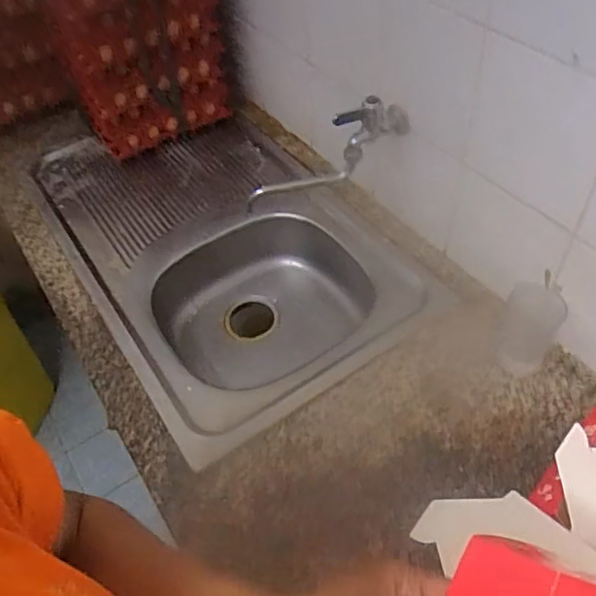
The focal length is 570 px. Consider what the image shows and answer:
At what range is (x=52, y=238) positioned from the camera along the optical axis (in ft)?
3.682

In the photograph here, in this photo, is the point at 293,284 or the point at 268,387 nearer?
the point at 268,387

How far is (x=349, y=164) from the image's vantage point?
93.6cm

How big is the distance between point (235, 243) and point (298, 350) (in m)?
0.272

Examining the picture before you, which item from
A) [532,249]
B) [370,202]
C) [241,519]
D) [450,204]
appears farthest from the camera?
[370,202]

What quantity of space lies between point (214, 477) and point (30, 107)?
1.051m

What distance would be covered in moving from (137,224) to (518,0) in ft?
2.667

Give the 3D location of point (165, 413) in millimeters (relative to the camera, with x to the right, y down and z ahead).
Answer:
(-199, 173, 853)

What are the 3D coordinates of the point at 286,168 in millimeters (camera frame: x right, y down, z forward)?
(-25, -285, 1246)

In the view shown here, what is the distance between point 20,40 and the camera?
3.971 ft

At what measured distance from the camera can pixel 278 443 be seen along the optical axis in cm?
80.4

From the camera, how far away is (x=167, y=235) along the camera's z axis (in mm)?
1119

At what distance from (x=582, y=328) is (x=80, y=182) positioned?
1044 mm

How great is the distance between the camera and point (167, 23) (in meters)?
1.112

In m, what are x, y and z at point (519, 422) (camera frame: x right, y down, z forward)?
(0.310, 0.174, 0.793)

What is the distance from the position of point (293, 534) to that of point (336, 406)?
7.50 inches

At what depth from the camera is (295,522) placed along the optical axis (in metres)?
0.737

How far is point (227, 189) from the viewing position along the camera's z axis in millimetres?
1204

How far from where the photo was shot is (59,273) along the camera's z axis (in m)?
1.048

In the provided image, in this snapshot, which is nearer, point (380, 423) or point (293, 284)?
point (380, 423)

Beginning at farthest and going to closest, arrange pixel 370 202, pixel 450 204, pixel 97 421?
pixel 97 421 → pixel 370 202 → pixel 450 204

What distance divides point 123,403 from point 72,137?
0.784 meters

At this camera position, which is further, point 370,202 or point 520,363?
point 370,202
